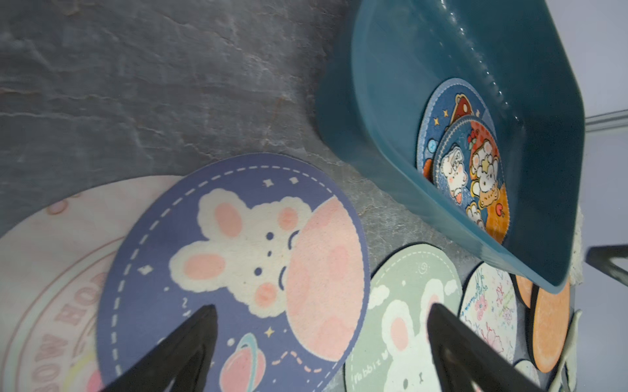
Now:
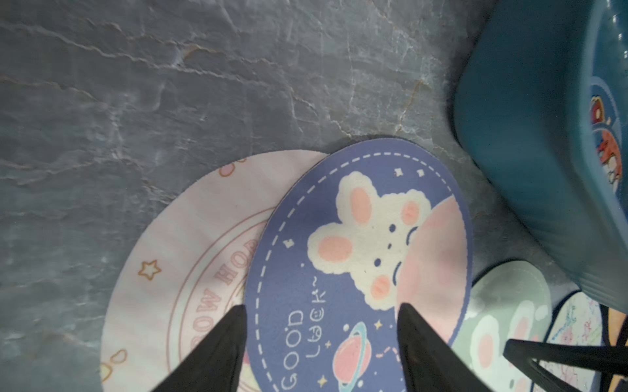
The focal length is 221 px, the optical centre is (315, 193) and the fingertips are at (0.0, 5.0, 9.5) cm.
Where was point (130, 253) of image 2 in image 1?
out of view
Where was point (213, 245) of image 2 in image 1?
[49, 286]
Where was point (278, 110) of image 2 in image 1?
[119, 141]
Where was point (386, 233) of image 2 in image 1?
[263, 242]
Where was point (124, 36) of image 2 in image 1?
out of view
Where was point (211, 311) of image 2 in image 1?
[55, 357]
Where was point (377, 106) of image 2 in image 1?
[237, 125]
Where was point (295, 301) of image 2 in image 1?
[163, 326]
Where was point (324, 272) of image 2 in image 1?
[195, 292]
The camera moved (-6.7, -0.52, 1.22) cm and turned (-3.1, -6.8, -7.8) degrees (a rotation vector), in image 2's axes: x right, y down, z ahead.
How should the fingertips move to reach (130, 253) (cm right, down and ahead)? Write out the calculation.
Same point in image 1: out of view, so can't triangulate
Depth ≈ 9.7 cm
Right of the camera = (x - centre x) × depth / focal length = (130 - 315) × 9.7 / 221 = -8.1 cm
Down from the camera = (y - centre y) × depth / focal length = (253 - 193) × 9.7 / 221 = 2.6 cm
From the fingertips = (right, down, depth) - fingertips = (-8.1, 2.6, 9.7) - (0.0, 5.0, 9.5) = (-8.1, -2.4, 0.2) cm
Between the fingers? no
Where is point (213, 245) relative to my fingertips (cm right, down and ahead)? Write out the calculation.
Same point in image 1: (49, 286)
Lens distortion: small
Without the rotation = (49, 286) rotated by (3.1, 6.8, 7.8) degrees = (101, 232)
Shift in x = 101 - 213 = -112 px
Pixels from centre = 101 - 315 = -214 px
Depth = (focal length × move right - pixels from centre × move ahead) / shift = (221 × (-6.7) - (-214) × 1.22) / (-112) = (-1480.7 - (-261.08)) / (-112) = -1219.62 / (-112) = 10.9 cm
Right of the camera ≈ -5.1 cm
Down from the camera ≈ 2.4 cm
From the fingertips = (right, down, depth) - fingertips = (-5.1, 2.4, 10.9) - (0.0, 5.0, 9.5) = (-5.1, -2.6, 1.4) cm
Between the fingers? no
